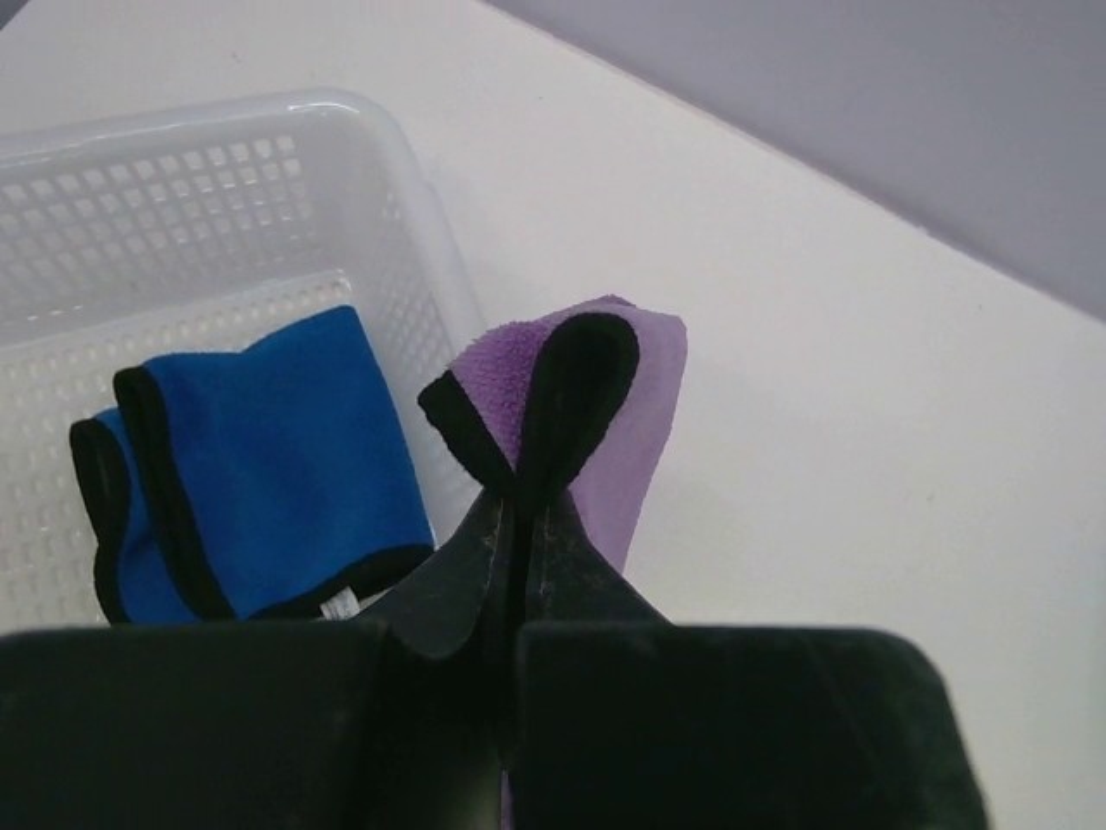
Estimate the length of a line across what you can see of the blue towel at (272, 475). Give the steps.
Physical size: about 15.4 cm
Edge pixels: (94, 525), (403, 440)
Apparent size = sqrt((403 - 94)^2 + (525 - 440)^2) = 320 px
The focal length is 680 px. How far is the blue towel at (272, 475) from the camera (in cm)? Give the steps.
Depth = focal length * physical size / apparent size = 680 * 15.4 / 320 = 32.7 cm
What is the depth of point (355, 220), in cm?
35.7
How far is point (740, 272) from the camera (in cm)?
45.5
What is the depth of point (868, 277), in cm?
47.4
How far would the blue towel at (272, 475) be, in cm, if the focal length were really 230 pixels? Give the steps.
Depth = focal length * physical size / apparent size = 230 * 15.4 / 320 = 11.1 cm
